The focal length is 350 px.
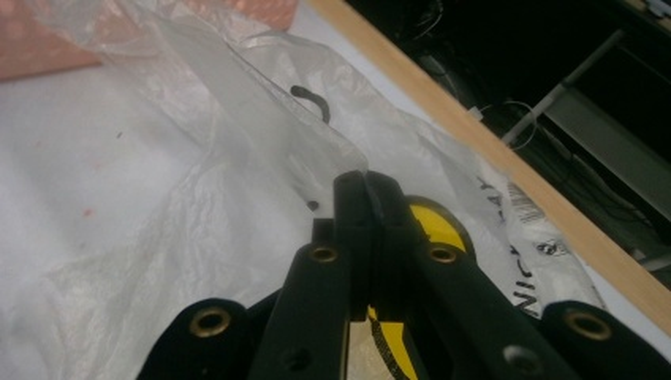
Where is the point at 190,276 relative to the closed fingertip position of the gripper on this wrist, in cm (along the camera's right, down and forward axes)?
(-9.3, 4.4, 8.7)

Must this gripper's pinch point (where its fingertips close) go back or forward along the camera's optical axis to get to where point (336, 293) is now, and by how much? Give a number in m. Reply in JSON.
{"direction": "back", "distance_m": 0.051}

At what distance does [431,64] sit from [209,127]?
1.824m

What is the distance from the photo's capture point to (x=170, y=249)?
20.5cm

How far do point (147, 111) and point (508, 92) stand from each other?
165.7cm

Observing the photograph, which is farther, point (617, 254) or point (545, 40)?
point (545, 40)

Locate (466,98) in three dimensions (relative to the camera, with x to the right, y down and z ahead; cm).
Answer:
(66.1, -45.7, 173.1)

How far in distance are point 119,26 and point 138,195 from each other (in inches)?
5.16

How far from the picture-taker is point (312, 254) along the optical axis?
74mm

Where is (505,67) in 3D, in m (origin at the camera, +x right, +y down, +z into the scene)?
(0.785, -0.563, 1.574)

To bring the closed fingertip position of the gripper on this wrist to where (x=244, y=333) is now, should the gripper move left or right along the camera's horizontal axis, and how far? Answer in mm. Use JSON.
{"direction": "left", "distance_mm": 24}

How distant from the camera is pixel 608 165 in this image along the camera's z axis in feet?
4.518

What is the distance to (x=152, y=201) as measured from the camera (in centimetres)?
21.8

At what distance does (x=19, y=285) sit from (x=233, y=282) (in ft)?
0.338

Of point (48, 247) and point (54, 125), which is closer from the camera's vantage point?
point (48, 247)

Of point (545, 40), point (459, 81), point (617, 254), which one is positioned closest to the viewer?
point (617, 254)

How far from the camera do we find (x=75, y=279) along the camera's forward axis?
7.09 inches

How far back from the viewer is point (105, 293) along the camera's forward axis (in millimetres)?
181

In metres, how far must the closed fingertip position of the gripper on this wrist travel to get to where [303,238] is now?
0.131

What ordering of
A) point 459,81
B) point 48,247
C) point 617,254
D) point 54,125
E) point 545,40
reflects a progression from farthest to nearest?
1. point 459,81
2. point 545,40
3. point 617,254
4. point 54,125
5. point 48,247

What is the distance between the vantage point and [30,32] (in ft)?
0.716

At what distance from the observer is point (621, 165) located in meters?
1.349

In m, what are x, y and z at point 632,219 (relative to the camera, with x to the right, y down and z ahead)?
(1.402, 0.140, 1.610)

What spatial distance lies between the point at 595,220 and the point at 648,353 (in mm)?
1861

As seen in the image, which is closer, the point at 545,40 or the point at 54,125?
the point at 54,125

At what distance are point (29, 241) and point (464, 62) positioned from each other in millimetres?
1958

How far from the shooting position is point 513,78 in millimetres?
1540
